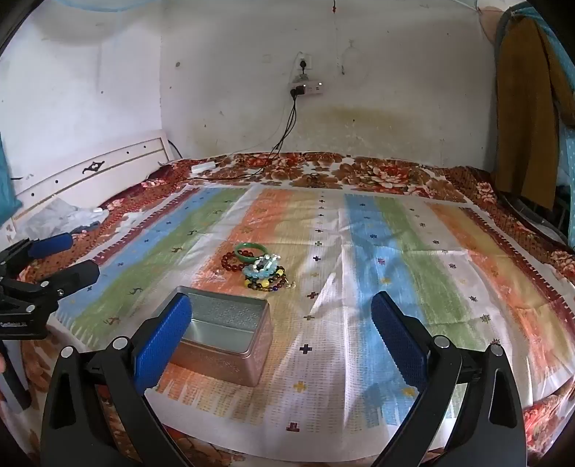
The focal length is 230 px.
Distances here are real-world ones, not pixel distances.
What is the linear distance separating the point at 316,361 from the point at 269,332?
2.88 inches

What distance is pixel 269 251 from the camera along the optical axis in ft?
1.66

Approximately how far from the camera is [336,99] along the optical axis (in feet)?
3.28

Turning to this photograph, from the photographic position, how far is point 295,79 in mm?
977

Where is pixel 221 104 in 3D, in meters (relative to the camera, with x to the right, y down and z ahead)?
(-0.387, -0.762, 1.130)

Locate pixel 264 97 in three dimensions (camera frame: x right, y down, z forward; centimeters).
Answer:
(-12.1, -74.2, 106.8)

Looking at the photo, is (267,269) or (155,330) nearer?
(155,330)

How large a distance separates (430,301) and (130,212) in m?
0.98

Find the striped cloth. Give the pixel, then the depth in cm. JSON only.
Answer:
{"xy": [396, 288], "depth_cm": 37.5}

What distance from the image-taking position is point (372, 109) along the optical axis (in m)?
0.98

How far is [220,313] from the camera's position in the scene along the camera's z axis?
299 millimetres

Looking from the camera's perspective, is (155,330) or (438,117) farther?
(438,117)

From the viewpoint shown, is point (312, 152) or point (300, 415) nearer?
point (300, 415)

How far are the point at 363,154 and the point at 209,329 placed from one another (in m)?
1.11

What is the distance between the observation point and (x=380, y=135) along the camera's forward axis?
3.399ft

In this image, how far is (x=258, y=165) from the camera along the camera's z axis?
114.7cm

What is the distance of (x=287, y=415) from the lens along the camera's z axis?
185mm

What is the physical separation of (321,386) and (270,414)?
0.221 feet

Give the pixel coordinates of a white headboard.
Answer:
(84, 175)
